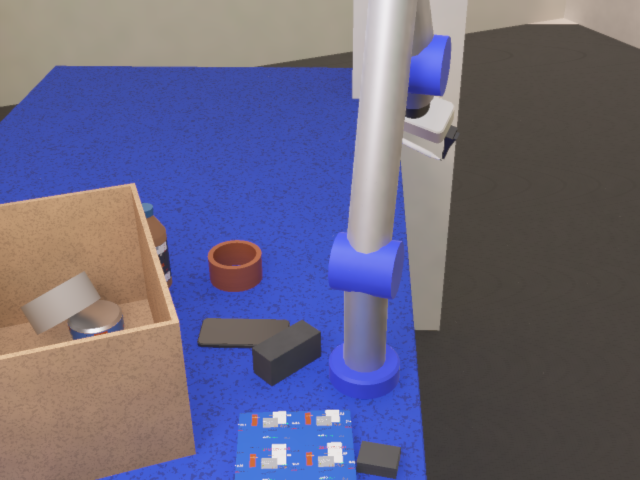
**camera to the can @ 96,320 distance pls
(A) 0.81 m
(B) 1.26 m**
B

**Which of these is closer to the viewer: the phone @ 238,332 or the block @ 378,459?
(A) the phone
(B) the block**
B

**Figure out whether the spot at 481,448 or the spot at 178,384 is nearer the camera.
(A) the spot at 178,384
(B) the spot at 481,448**
A

**Quick one: depth of the spot at 250,131?
(A) 1.96 m
(B) 5.67 m
(C) 3.34 m**
A

**Say which is more distant from the camera: the spot at 174,237 or the spot at 511,470.
(A) the spot at 511,470
(B) the spot at 174,237**
A

**As seen in the photo, which lies farther from the camera: the spot at 207,324 or the spot at 349,88?
(A) the spot at 349,88
(B) the spot at 207,324**
A

**The block @ 378,459 from the phone @ 238,332, distance?
(A) 0.51 m
(B) 0.35 m
(C) 0.76 m**
B

